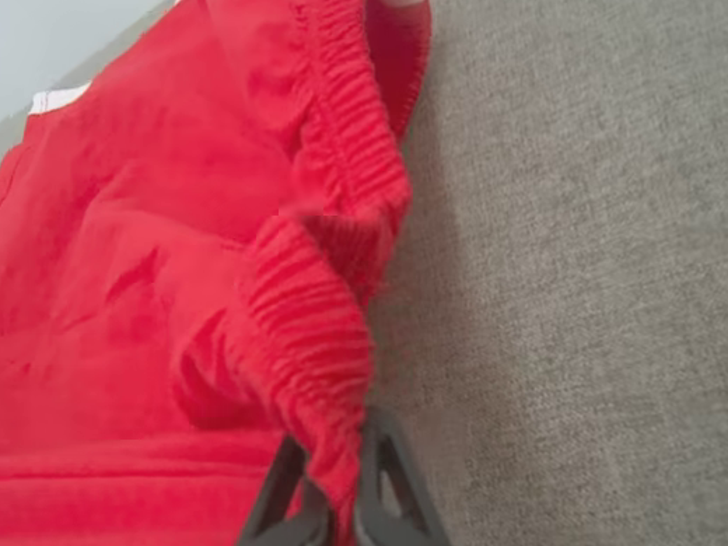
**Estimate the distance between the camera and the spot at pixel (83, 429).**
7 inches.

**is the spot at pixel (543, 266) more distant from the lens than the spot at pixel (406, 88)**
Nope.

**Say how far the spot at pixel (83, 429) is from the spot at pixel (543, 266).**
5 inches.

